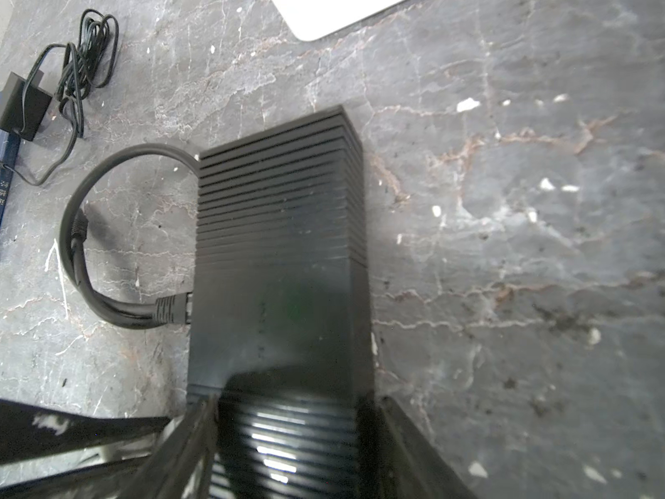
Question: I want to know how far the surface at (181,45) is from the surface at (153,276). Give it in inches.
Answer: 5.9 inches.

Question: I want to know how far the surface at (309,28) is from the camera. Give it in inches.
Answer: 5.2 inches.

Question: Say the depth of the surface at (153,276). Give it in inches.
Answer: 6.0 inches.

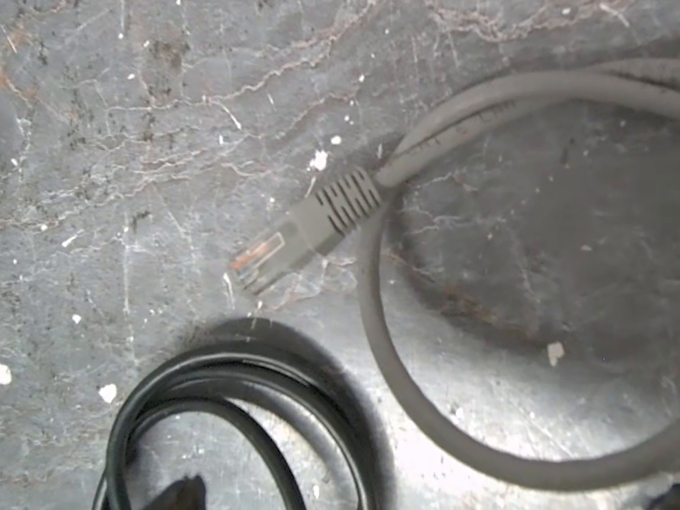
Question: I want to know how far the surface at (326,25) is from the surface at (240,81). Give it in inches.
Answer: 1.3 inches.

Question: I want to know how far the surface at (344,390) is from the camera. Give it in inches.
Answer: 6.3 inches.

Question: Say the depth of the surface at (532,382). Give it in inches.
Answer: 5.3 inches.

